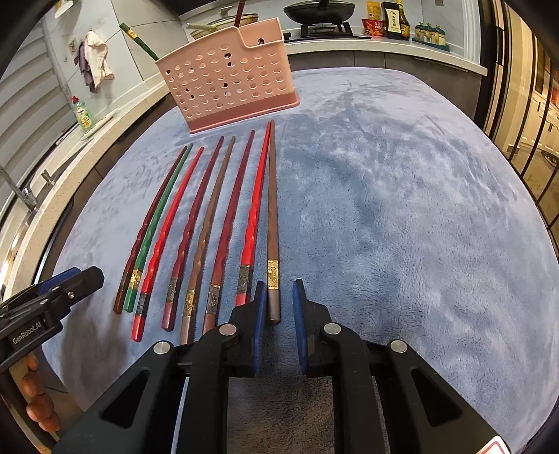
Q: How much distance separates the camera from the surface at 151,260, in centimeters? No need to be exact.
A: The camera is separated from the surface at 151,260 by 16 cm.
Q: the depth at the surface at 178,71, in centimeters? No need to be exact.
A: The distance from the camera to the surface at 178,71 is 22 cm.
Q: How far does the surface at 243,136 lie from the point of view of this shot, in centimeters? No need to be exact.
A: Seen from the camera, the surface at 243,136 lies at a depth of 25 cm.
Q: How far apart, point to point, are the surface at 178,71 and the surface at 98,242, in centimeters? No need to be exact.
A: A string stretched from the surface at 178,71 to the surface at 98,242 would measure 26 cm.
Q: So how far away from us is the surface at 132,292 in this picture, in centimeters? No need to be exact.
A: As far as I can tell, the surface at 132,292 is 15 cm from the camera.
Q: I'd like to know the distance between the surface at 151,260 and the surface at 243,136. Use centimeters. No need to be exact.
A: Taking depth into account, the surface at 151,260 and the surface at 243,136 are 18 cm apart.
